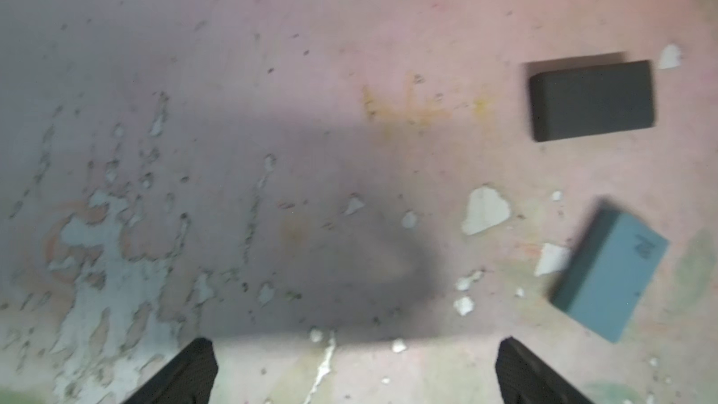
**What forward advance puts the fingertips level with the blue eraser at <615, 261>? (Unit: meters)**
0.025 meters more.

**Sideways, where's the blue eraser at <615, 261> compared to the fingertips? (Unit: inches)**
Around 3.9 inches to the right.

